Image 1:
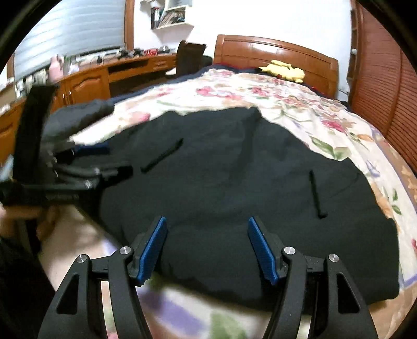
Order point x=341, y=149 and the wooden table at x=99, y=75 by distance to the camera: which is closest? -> point x=341, y=149
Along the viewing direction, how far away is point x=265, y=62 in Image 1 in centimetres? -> 128.1 cm
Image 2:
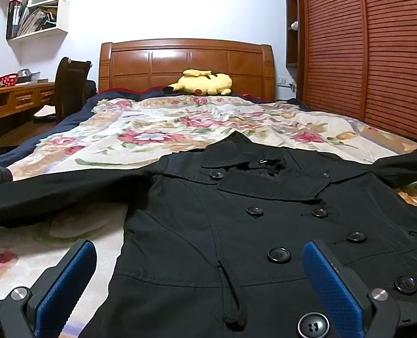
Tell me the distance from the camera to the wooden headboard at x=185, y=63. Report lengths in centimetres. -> 165.5 cm
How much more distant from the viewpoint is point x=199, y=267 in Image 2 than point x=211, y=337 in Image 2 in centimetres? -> 6.6 cm
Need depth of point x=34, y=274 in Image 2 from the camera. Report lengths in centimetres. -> 17.4 cm
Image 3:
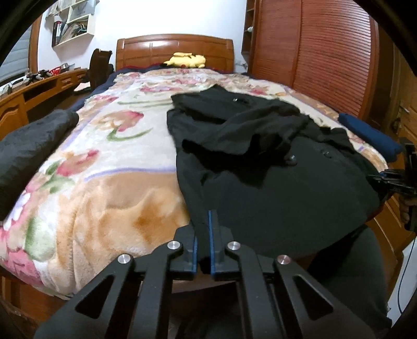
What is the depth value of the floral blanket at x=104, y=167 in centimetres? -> 17.9 cm
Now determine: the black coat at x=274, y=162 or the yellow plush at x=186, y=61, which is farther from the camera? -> the yellow plush
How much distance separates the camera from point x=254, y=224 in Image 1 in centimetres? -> 10.3 cm
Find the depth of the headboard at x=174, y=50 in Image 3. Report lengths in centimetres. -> 130.2 cm
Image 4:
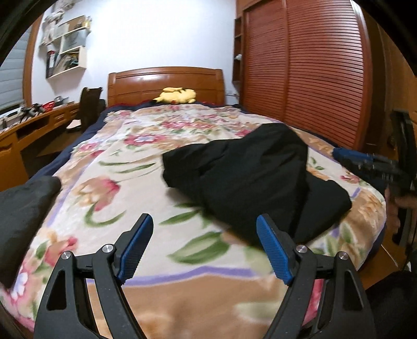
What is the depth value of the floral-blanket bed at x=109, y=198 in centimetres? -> 31.1 cm
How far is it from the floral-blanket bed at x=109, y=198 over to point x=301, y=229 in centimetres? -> 37.5 cm
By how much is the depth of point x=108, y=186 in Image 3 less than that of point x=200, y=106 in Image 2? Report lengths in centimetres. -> 112.5 cm
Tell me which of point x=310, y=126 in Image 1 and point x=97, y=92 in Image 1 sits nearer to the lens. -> point x=310, y=126 in Image 1
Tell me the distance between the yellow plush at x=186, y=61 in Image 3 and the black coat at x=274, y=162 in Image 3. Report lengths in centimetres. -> 155.6 cm
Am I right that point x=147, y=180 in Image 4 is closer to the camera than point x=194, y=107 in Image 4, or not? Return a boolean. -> true
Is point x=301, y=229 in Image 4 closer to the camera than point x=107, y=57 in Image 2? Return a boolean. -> true
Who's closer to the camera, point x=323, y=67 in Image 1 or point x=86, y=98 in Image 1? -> point x=86, y=98 in Image 1
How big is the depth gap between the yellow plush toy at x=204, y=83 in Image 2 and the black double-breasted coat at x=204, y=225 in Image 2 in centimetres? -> 126.0 cm
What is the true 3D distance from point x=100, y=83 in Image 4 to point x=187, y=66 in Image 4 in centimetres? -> 98.5 cm
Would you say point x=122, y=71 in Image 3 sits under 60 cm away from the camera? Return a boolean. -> false
